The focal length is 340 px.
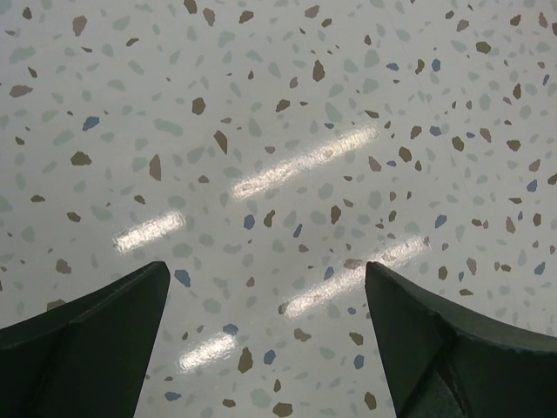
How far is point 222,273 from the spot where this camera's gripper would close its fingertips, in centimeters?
22.0

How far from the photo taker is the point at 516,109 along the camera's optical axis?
0.42 metres

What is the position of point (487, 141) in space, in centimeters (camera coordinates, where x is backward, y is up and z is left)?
(-41.4, 8.7, -25.1)

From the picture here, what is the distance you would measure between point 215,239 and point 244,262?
0.04m

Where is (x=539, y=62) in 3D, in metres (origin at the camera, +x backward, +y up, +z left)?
(-0.432, 0.192, -0.328)

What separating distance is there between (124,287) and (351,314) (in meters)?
0.31

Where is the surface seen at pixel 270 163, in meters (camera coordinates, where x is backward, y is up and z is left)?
(-0.371, 0.053, 0.015)

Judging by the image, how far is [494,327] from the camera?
0.08m

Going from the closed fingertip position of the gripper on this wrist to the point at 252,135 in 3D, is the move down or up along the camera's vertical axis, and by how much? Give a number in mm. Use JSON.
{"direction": "up", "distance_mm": 107}

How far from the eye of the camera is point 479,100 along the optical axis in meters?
0.41

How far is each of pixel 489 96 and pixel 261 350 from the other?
0.41 meters

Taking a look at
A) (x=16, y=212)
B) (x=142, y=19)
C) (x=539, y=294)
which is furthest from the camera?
(x=539, y=294)

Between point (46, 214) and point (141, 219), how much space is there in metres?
0.09

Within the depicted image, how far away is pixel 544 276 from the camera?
0.42 meters

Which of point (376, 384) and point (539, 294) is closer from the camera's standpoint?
point (376, 384)

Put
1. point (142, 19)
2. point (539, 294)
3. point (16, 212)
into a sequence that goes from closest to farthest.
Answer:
point (16, 212) → point (142, 19) → point (539, 294)

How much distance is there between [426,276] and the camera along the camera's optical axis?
15.43 inches

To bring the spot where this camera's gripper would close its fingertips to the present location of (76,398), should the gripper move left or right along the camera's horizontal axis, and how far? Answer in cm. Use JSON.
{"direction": "left", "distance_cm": 4.2}

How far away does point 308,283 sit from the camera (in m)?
0.37

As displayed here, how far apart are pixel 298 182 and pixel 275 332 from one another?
6.43 inches

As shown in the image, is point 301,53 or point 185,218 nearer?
point 185,218

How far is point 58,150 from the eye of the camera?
338mm

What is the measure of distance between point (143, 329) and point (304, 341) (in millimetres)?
275

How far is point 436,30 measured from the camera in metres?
0.41

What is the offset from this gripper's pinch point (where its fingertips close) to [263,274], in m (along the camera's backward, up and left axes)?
(-0.215, -0.043, 0.014)

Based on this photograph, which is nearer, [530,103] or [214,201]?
[214,201]

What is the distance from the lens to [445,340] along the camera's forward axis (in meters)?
0.08
